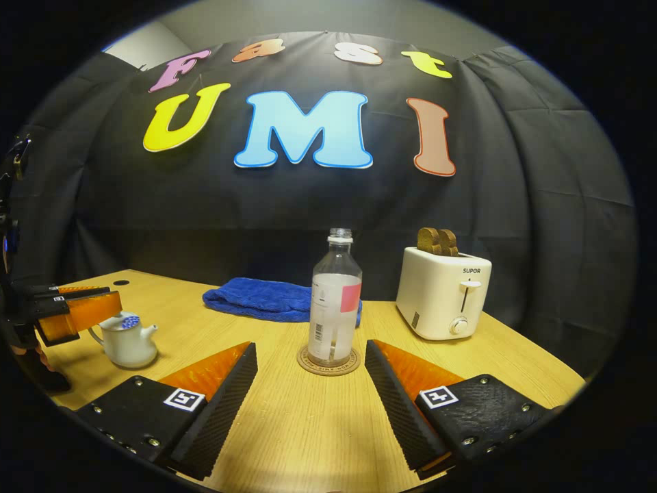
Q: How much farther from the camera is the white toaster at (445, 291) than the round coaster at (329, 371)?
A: approx. 0.065 m
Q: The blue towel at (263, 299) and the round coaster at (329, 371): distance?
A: approx. 0.229 m
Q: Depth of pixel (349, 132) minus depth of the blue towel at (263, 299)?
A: approx. 0.102 m
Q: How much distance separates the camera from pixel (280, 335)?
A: approx. 0.334 m
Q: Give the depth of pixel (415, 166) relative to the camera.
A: approx. 0.535 m
